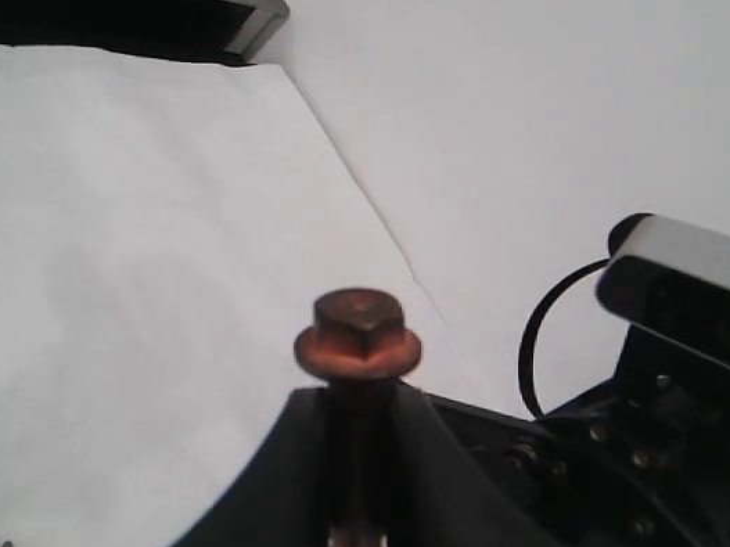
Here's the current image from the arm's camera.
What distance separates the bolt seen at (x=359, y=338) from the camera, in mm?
103 millimetres
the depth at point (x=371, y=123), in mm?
769 millimetres
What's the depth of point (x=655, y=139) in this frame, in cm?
62.7 centimetres
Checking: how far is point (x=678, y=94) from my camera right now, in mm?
610 millimetres
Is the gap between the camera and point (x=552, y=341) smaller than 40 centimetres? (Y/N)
N
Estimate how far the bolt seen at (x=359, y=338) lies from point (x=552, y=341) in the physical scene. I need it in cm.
65.2 centimetres
